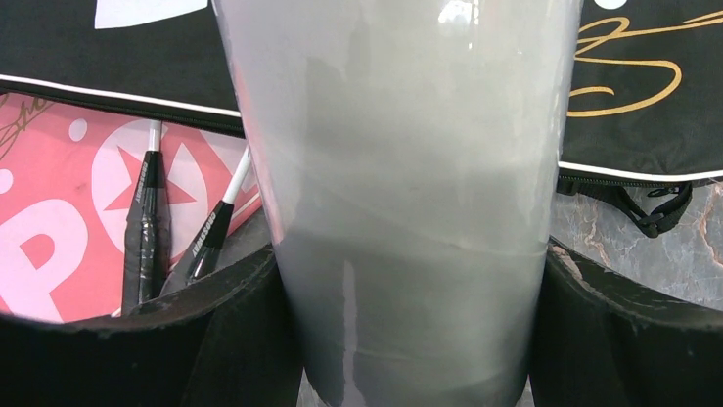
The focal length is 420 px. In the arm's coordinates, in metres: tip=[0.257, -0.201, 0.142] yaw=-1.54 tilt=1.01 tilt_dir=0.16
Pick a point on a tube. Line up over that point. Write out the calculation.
Tube: at (398, 37)
Spot straight below the gripper: (416, 226)
Error right in the picture: about 0.018 m (measured in the arm's xy plane; from this camera angle, the point appears left of the landing spot)
Error up in the picture: about 0.026 m
Picture right, in the arm's axes = (cos(yaw), sin(yaw)) = (cos(-1.54), sin(-1.54)) = (0.031, -1.000)
Picture up, in the arm's axes = (-sin(yaw), cos(yaw)) = (1.000, 0.031)
Move = error right * picture right + error up * picture up = 0.018 * (0.031, -1.000) + 0.026 * (1.000, 0.031) = (0.027, -0.017) m
Target = tip + move = (0.257, -0.201) + (0.027, -0.017) = (0.284, -0.218) m
Length of the move = sqrt(0.027^2 + (-0.017)^2) = 0.032 m
Lined up already (within 0.02 m)? 0.032 >= 0.02, so no
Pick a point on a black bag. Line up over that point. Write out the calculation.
Black bag: at (700, 76)
Spot straight below the gripper: (416, 226)
Error right in the picture: about 0.134 m
Error up in the picture: about 0.076 m
Picture right, in the arm's axes = (cos(yaw), sin(yaw)) = (cos(-1.54), sin(-1.54)) = (0.031, -1.000)
Picture up, in the arm's axes = (-sin(yaw), cos(yaw)) = (1.000, 0.031)
Move = error right * picture right + error up * picture up = 0.134 * (0.031, -1.000) + 0.076 * (1.000, 0.031) = (0.080, -0.132) m
Target = tip + move = (0.257, -0.201) + (0.080, -0.132) = (0.337, -0.333) m
Length of the move = sqrt(0.080^2 + (-0.132)^2) = 0.154 m
Lined up already (within 0.02 m)? 0.154 >= 0.02, so no
